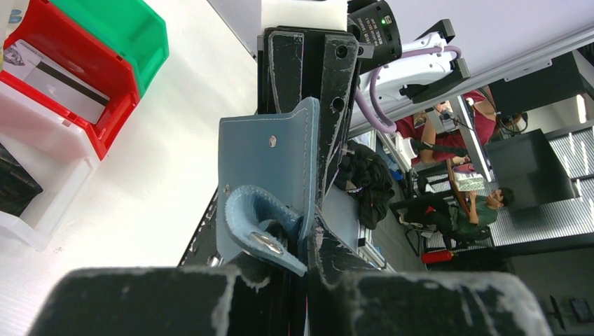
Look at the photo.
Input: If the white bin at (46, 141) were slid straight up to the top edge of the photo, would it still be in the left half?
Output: Yes.
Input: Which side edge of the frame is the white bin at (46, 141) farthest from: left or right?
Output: Right.
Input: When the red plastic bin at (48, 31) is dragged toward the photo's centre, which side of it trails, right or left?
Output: Left.
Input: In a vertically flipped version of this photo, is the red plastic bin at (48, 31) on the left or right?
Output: Left.
